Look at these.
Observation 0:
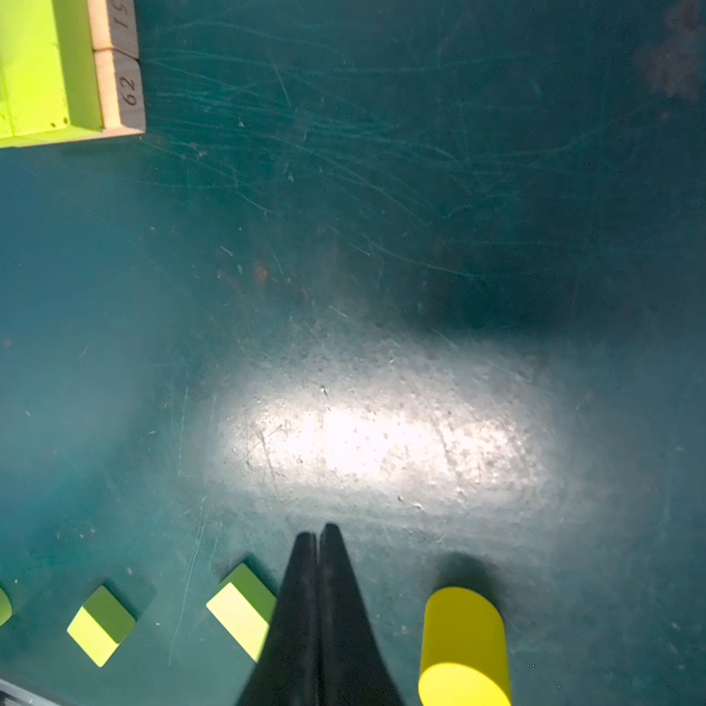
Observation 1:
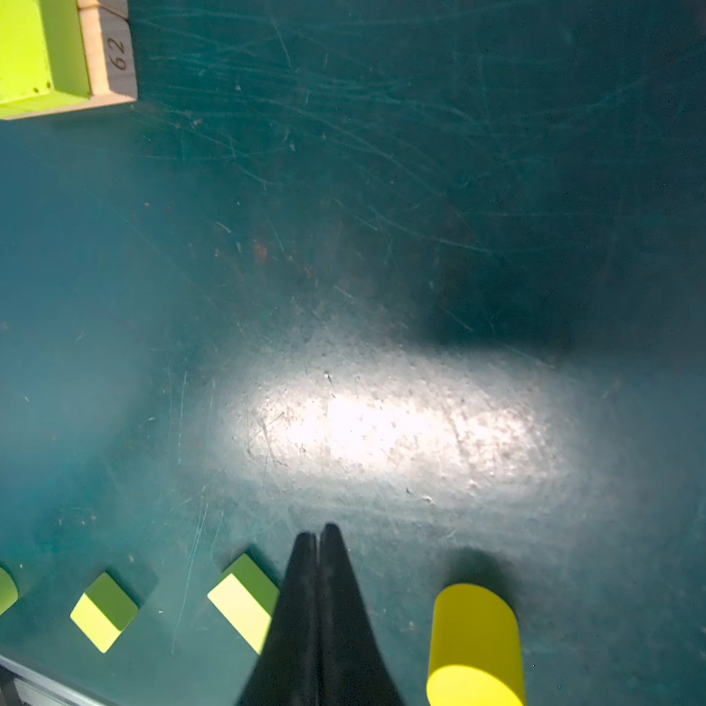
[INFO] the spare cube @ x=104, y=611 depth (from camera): 22.7 centimeters.
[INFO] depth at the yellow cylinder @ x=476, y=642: 13.2 centimeters.
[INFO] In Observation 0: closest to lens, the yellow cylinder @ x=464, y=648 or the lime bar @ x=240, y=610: The yellow cylinder.
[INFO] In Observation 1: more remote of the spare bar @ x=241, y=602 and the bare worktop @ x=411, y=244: The spare bar.
